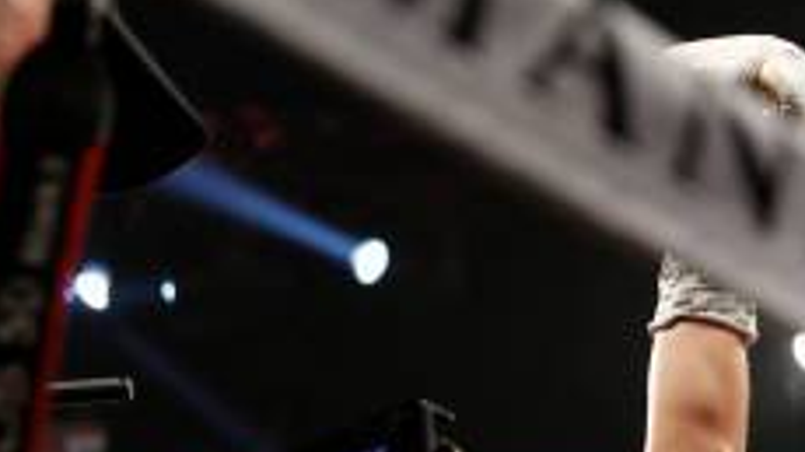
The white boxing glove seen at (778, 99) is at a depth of 283 cm.
